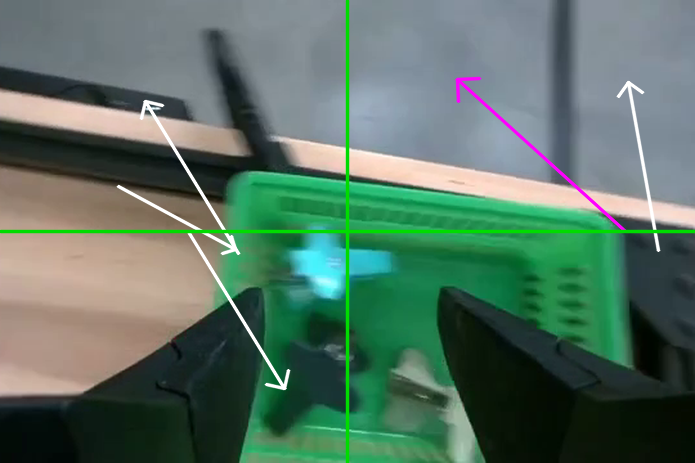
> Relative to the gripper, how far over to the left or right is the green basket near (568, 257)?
9.9 cm to the right to line up with the green basket near (568, 257).
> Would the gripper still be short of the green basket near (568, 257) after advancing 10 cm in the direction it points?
no
